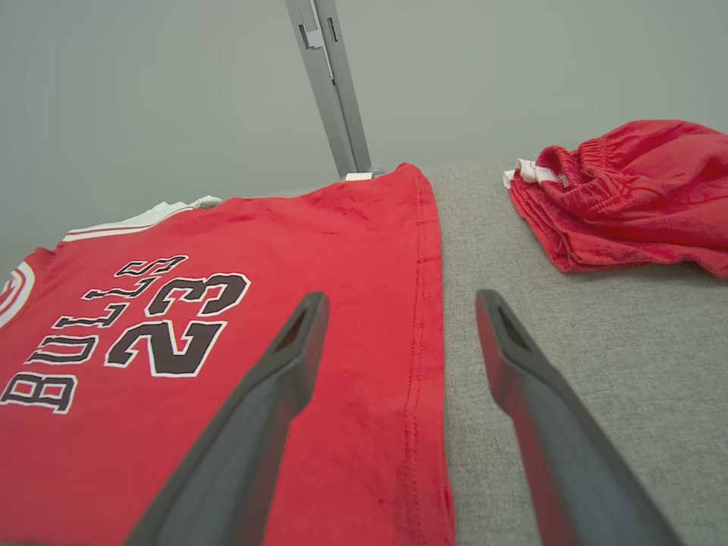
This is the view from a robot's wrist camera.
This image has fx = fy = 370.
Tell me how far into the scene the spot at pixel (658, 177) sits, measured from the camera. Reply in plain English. The spot at pixel (658, 177) is at a depth of 20.7 cm.
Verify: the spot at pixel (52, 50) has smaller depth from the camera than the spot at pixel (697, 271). No.
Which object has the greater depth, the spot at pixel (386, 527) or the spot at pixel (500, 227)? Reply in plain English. Depth comparison of the spot at pixel (386, 527) and the spot at pixel (500, 227): the farther is the spot at pixel (500, 227).
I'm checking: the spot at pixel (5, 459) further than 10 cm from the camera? Yes.
